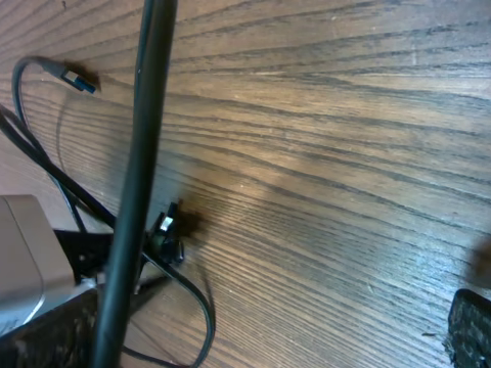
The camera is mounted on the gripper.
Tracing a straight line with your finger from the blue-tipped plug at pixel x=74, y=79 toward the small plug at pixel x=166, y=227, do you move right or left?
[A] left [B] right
B
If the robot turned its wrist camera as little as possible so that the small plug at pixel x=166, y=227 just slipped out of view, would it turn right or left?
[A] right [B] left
A
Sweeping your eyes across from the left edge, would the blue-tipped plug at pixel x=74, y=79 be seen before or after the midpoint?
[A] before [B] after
A
